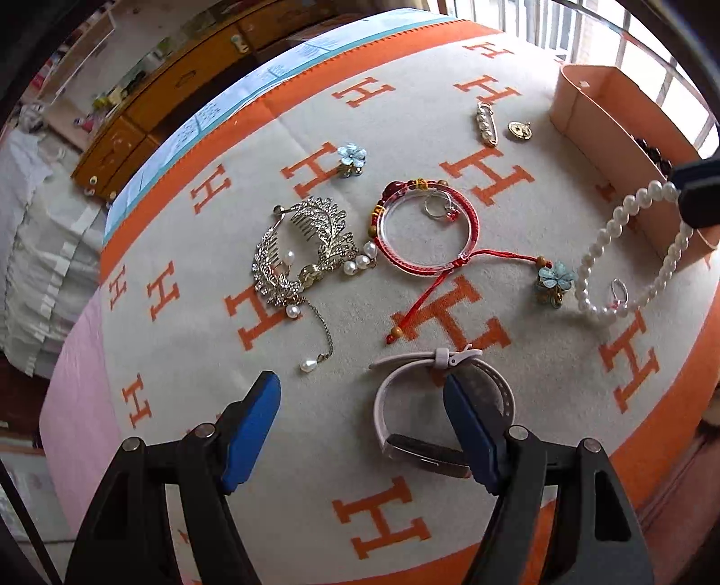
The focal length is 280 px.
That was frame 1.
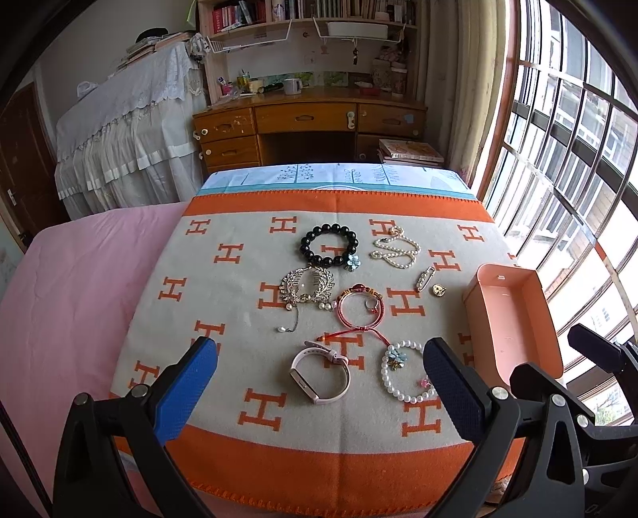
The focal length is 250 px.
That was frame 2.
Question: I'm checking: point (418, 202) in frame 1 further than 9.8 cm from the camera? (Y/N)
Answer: Y.

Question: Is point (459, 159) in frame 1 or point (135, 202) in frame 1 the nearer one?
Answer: Point (459, 159) in frame 1.

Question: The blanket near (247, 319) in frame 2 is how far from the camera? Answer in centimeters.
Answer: 30.3 cm.

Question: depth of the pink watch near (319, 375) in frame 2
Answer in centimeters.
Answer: 25.4 cm.

